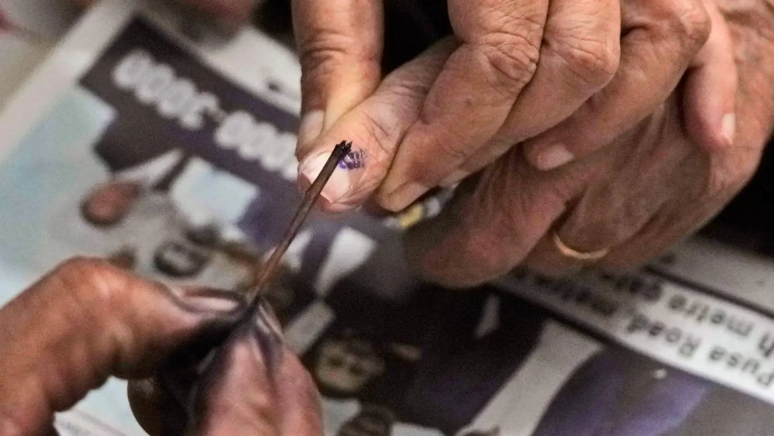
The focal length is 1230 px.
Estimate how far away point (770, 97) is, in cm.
31.1
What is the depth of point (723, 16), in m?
0.311
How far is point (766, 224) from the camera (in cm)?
35.0
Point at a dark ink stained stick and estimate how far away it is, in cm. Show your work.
Pixel: (298, 221)
Edges: (250, 305), (344, 141)
Apparent size = √((344 − 250)² + (305 − 141)²) = 189 px
Actual size ≈ 3.8 cm
Depth = focal length × actual size / apparent size = 1230 × 3.8 / 189 = 24.7 cm
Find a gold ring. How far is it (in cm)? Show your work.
Pixel: (577, 252)
Edges: (553, 243), (607, 255)
Apparent size = √((607 − 553)² + (255 − 243)²) = 55 px
Actual size ≈ 1.4 cm
Depth = focal length × actual size / apparent size = 1230 × 1.4 / 55 = 31.3 cm
